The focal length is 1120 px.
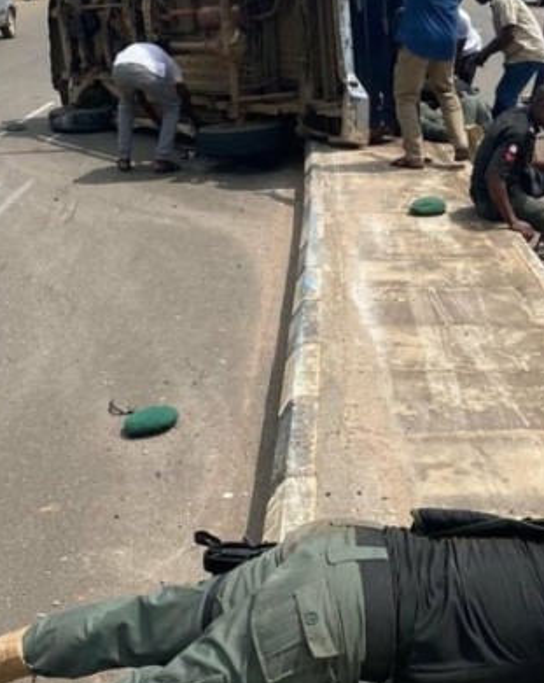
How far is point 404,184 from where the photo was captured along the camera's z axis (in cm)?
906

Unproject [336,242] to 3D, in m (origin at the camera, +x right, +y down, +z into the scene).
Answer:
(0.44, -0.67, 7.53)

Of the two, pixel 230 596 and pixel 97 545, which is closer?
pixel 230 596

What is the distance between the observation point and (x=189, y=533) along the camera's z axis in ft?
14.8

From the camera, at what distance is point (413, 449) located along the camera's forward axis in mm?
4564

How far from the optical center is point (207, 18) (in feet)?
34.4

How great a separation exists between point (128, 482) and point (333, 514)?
1.22m

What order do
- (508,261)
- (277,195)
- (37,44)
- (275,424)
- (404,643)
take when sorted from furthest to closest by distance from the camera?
(37,44) → (277,195) → (508,261) → (275,424) → (404,643)

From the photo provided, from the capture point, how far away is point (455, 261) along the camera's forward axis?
701 cm

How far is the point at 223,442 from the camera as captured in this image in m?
5.28

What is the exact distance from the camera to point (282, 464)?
14.7ft

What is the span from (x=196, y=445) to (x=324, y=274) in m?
1.96

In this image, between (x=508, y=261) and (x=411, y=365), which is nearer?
(x=411, y=365)

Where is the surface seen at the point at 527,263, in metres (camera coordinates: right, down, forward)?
(1.60, -0.49, 6.93)

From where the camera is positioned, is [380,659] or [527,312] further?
[527,312]

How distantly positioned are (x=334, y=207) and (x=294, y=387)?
3452 mm

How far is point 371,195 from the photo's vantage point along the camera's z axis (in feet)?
28.7

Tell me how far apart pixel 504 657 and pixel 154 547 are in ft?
6.31

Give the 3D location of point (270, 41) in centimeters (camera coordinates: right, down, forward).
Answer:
(-2, -286, 1065)

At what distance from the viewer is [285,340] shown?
6.43 metres

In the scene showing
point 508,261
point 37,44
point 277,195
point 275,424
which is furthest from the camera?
point 37,44

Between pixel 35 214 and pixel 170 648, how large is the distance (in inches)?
267

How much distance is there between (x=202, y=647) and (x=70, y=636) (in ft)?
1.56
